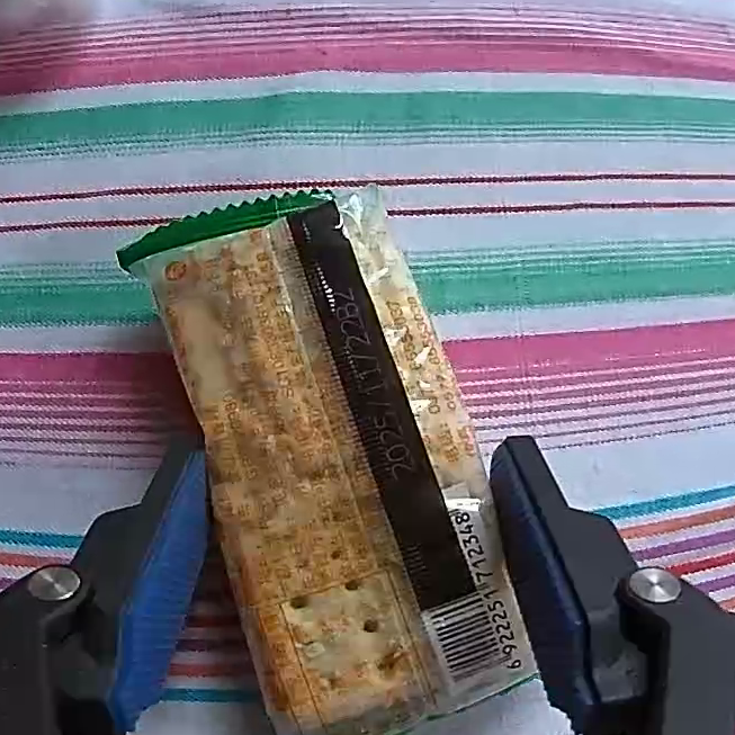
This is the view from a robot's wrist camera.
> More than 3.2 centimeters wide: is that true of the snack packet? Return a boolean.
True
> Guess how far the snack packet is from the lens. Roughly is fine. Answer in a sentence.
The camera sees the snack packet at a depth of 11 centimeters.
